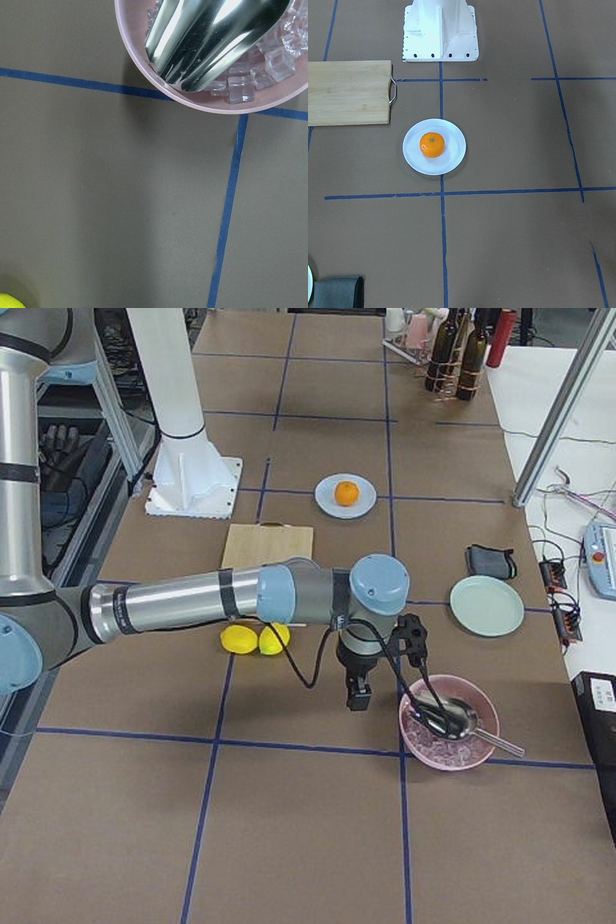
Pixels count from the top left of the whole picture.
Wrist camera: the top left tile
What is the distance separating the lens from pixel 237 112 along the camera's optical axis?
0.255 m

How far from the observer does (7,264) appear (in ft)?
1.267

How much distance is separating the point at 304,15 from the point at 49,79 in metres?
0.287

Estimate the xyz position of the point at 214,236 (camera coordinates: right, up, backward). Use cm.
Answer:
(7.4, -10.1, -36.0)

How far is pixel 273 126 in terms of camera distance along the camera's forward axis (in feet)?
1.127

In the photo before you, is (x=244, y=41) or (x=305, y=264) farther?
(x=305, y=264)

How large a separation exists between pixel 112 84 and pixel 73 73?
0.048 metres

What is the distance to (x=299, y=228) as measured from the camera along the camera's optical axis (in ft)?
1.150

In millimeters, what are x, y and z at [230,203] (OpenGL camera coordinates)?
(92, -60, -355)

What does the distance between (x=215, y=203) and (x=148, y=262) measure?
0.110m

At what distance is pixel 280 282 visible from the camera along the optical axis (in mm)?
358

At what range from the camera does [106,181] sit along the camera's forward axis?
1.203ft

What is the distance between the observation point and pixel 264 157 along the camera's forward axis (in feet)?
1.140

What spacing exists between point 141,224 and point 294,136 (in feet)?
0.689

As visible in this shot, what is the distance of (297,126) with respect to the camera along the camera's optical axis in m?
0.341

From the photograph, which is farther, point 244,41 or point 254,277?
point 254,277

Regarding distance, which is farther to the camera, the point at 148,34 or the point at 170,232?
the point at 170,232
